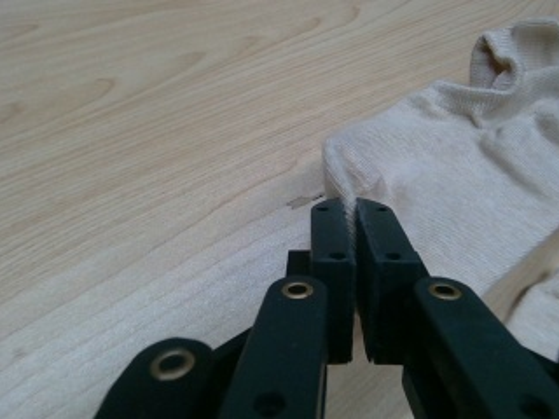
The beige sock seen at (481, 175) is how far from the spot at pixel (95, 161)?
16.0 cm.
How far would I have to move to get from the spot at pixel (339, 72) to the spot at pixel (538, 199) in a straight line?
12.8 cm.
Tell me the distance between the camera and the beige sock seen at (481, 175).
14.1 cm.
